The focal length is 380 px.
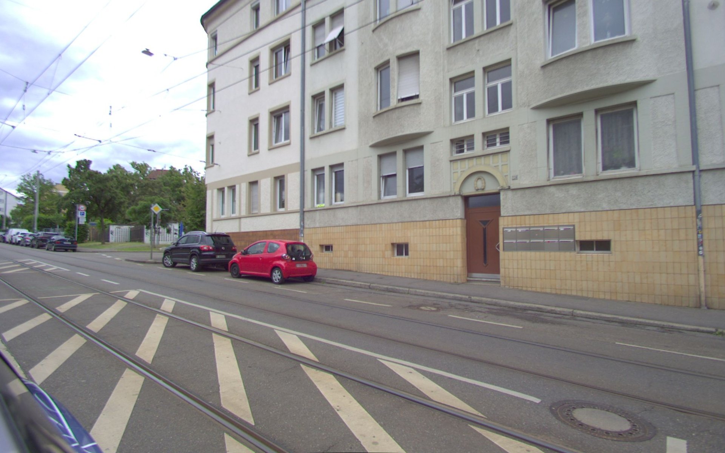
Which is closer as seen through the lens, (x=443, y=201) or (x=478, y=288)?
(x=478, y=288)

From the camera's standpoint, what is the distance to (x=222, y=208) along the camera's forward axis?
22.6m

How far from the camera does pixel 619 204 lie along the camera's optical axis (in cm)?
937

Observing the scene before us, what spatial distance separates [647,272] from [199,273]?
50.0ft

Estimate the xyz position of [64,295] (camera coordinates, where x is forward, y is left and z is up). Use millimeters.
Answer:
(9326, 7244, -1697)

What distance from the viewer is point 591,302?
9.06 m

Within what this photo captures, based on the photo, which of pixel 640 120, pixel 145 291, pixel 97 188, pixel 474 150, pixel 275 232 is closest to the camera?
pixel 640 120

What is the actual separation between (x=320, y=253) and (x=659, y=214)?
1160cm

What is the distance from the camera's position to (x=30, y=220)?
58297 mm

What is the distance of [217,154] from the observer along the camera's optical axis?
22631mm

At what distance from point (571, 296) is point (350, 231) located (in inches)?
318

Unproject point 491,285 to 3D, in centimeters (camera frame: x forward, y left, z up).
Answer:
(1159, -414, -180)

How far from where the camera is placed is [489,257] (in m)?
11.8

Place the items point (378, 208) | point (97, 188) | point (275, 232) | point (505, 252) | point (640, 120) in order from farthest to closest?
point (97, 188), point (275, 232), point (378, 208), point (505, 252), point (640, 120)

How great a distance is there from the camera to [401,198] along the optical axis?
13.5m

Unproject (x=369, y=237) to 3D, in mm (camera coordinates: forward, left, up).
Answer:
(14458, -496, -457)

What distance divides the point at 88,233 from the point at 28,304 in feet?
159

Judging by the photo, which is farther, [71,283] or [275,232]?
[275,232]

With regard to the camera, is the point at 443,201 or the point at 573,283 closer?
the point at 573,283

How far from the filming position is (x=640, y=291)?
898 cm

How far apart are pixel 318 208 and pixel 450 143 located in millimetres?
6543

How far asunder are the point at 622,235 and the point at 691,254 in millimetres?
1339

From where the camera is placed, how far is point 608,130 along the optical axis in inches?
398
